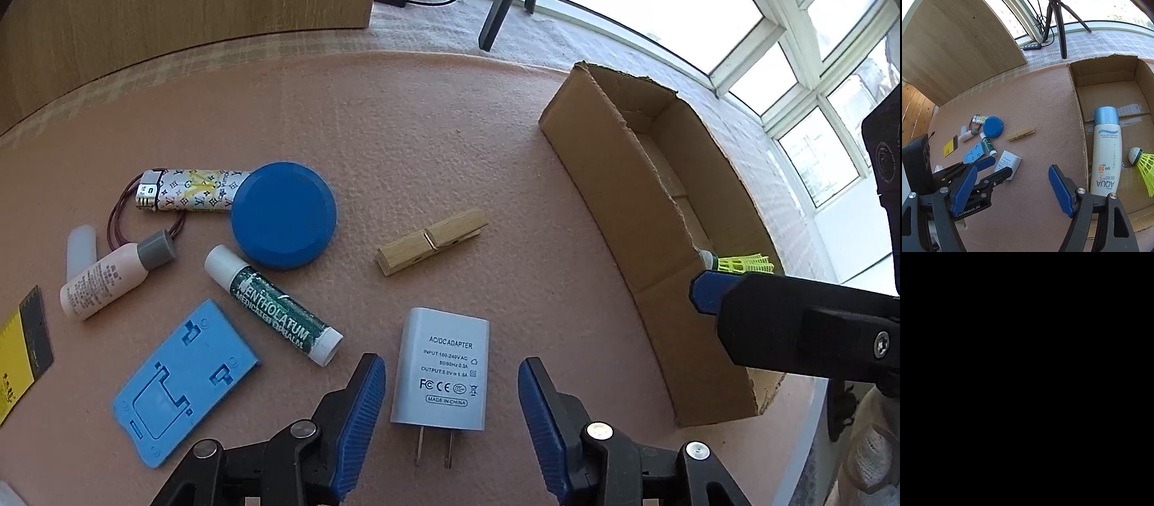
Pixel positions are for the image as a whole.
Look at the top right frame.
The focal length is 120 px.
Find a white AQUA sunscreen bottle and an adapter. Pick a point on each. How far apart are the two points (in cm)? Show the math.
White AQUA sunscreen bottle: pixel (1105, 152), depth ≈ 12.1 cm
Adapter: pixel (1008, 162), depth ≈ 21.4 cm
Gap across the image ≈ 13.2 cm
Depth gap = 21.4 − 12.1 = 9.3 cm
Total distance = √(gap across the image² + depth gap²) = √(13.2² + 9.3²) = 16.1 cm
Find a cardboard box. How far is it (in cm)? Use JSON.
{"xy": [1108, 93], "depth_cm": 16.0}
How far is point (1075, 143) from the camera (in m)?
0.180
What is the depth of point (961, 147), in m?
0.338
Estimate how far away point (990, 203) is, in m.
0.128
